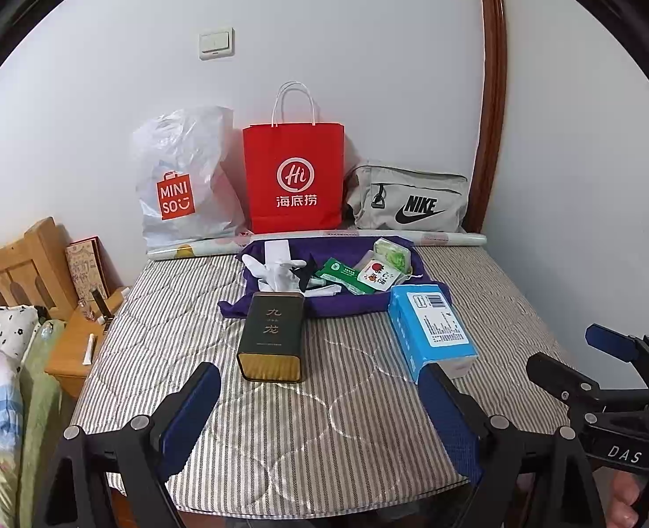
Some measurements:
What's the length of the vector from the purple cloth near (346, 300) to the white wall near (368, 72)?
About 60.2 centimetres.

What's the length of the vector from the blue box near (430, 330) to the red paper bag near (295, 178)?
About 44.4 centimetres.

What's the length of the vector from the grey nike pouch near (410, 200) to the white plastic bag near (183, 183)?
About 53.5 centimetres.

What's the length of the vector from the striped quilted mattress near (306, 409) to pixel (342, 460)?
About 8.1 centimetres.

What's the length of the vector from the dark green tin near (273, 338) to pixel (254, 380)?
About 7.3 centimetres.

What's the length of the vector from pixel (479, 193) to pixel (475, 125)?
About 23.2 centimetres.

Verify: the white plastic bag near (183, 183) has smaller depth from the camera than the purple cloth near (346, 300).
No.

